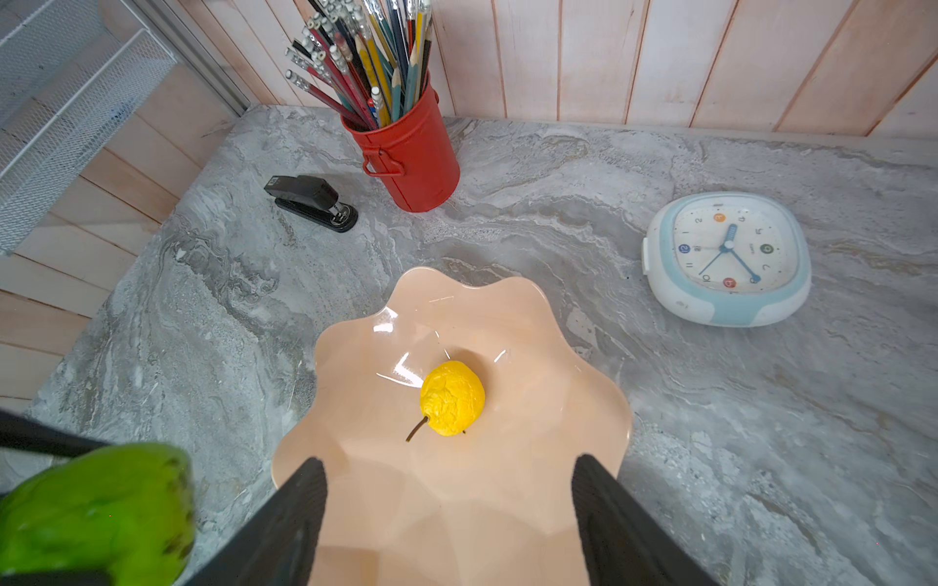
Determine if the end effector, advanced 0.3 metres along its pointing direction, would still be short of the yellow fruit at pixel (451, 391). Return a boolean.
false
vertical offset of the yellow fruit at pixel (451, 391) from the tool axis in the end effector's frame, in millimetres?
88 millimetres down
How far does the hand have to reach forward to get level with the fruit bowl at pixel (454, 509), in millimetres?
92 millimetres
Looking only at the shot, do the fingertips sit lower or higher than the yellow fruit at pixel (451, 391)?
lower
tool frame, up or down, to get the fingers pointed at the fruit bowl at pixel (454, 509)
down
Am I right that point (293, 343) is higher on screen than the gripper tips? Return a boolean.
true
